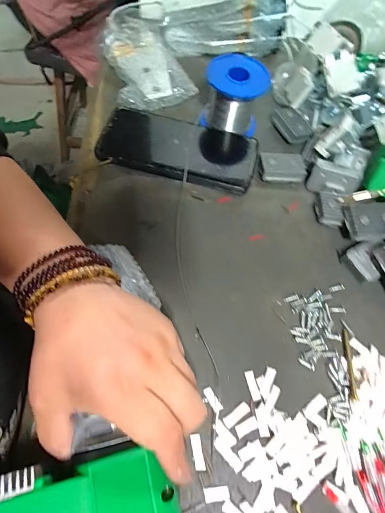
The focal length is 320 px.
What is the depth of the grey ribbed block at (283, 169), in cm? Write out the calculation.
Opposite edges: (260, 169), (306, 170)
Actual size parallel to the image plane ≈ 5.0 cm
Size in pixels = sqrt((306 - 260)^2 + (170 - 169)^2) = 46 px
Distance from the camera = focal length * actual size / size in pixels = 320 * 5.0 / 46 = 34.8 cm
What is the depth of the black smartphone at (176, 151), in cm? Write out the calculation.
Opposite edges: (102, 132), (255, 168)
Actual size parallel to the image plane ≈ 16.9 cm
Size in pixels = sqrt((255 - 102)^2 + (168 - 132)^2) = 157 px
Distance from the camera = focal length * actual size / size in pixels = 320 * 16.9 / 157 = 34.4 cm
